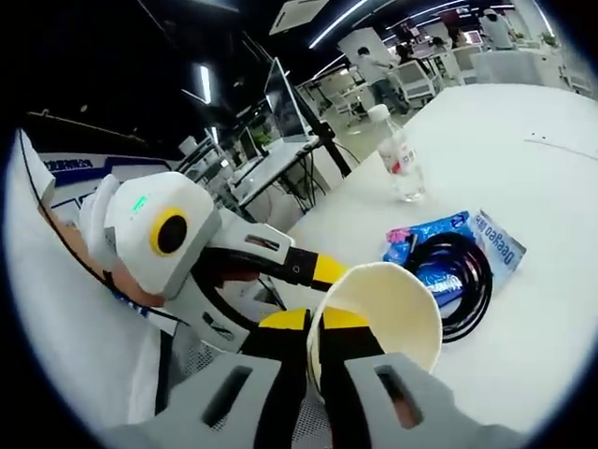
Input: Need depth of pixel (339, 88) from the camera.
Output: 435.8 centimeters
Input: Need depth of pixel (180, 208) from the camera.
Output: 8.8 centimeters
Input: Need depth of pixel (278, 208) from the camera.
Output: 111.6 centimeters
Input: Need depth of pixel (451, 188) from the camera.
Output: 28.2 centimeters
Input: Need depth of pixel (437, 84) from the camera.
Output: 179.6 centimeters
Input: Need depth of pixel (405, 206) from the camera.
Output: 32.9 centimeters
